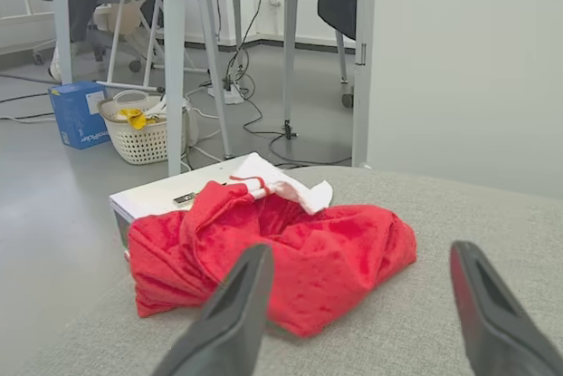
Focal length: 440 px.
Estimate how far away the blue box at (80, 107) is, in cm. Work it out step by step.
True size ≈ 19.6 cm
Edges: (75, 82), (88, 147)
Apparent size = √((88 - 75)² + (147 - 82)²) = 66 px
Distance = focal length · true size / apparent size = 440 · 19.6 / 66 = 130.7 cm
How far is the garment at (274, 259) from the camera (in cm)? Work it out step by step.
True size ≈ 17.0 cm
Edges: (128, 241), (391, 275)
Apparent size = √((391 - 128)² + (275 - 241)²) = 265 px
Distance = focal length · true size / apparent size = 440 · 17.0 / 265 = 28.2 cm
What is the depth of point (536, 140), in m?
0.63
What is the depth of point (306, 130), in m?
1.63
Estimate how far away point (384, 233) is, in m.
0.30
